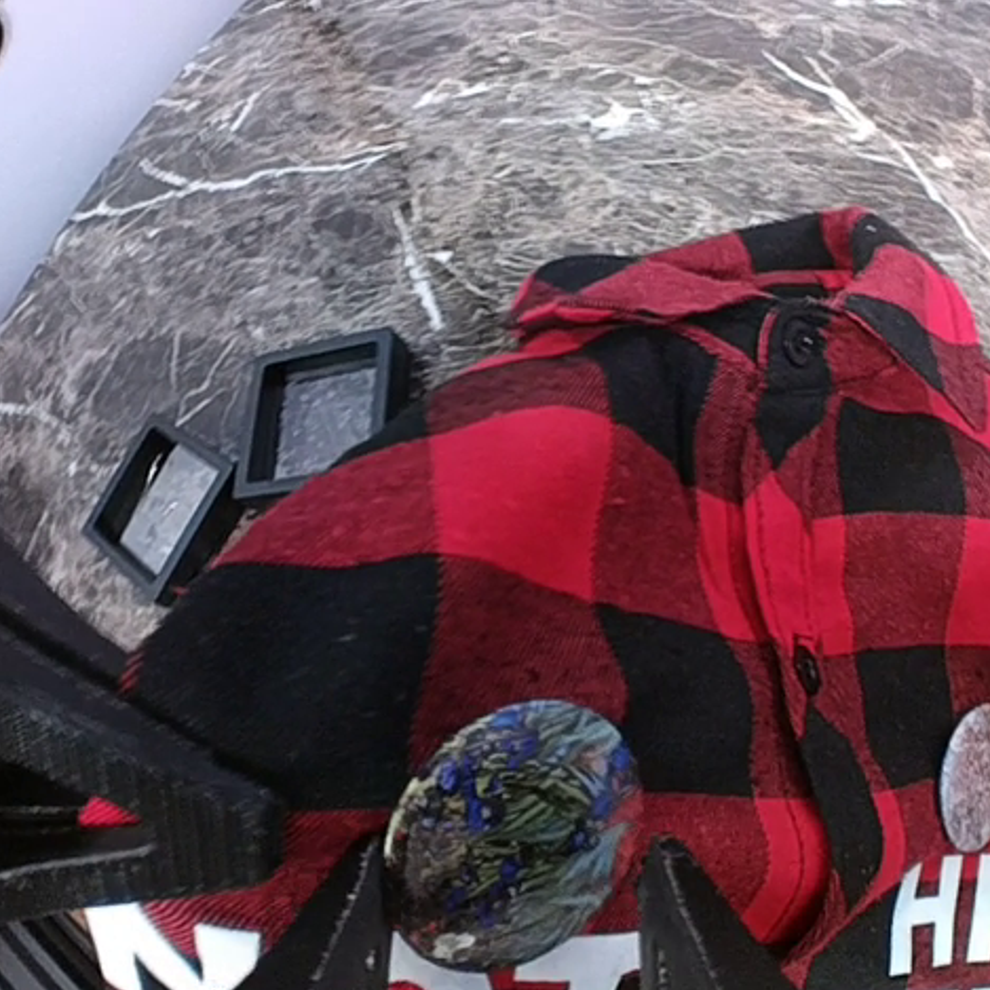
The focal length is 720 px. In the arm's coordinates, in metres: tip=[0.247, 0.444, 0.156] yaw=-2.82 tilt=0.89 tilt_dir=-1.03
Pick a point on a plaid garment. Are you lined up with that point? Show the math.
Plaid garment: pixel (750, 513)
Spot straight below the gripper: (519, 870)
Error right in the picture ≈ 0.040 m
Error up in the picture ≈ 0.074 m
Picture right, in the arm's axes = (cos(yaw), sin(yaw)) = (cos(-2.82), sin(-2.82)) = (-0.949, -0.316)
Picture up, in the arm's axes = (-sin(yaw), cos(yaw)) = (0.316, -0.949)
Move = error right × picture right + error up × picture up = 0.040 × (-0.949, -0.316) + 0.074 × (0.316, -0.949) = (-0.015, -0.083) m
Target = tip + move = (0.247, 0.444) + (-0.015, -0.083) = (0.232, 0.361) m
Length of the move = √((-0.015)² + (-0.083)²) = 0.084 m
Lined up (within 0.02 m)? 0.084 ≥ 0.02, so no
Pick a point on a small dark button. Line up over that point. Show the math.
Small dark button: pixel (801, 343)
Spot straight below the gripper: (519, 870)
Error right in the picture ≈ 0.061 m
Error up in the picture ≈ 0.118 m
Picture right, in the arm's axes = (cos(yaw), sin(yaw)) = (cos(-2.82), sin(-2.82)) = (-0.949, -0.316)
Picture up, in the arm's axes = (-sin(yaw), cos(yaw)) = (0.316, -0.949)
Move = error right × picture right + error up × picture up = 0.061 × (-0.949, -0.316) + 0.118 × (0.316, -0.949) = (-0.021, -0.131) m
Target = tip + move = (0.247, 0.444) + (-0.021, -0.131) = (0.226, 0.313) m
Length of the move = √((-0.021)² + (-0.131)²) = 0.133 m
Lined up before moving (within 0.02 m)? 0.133 ≥ 0.02, so no
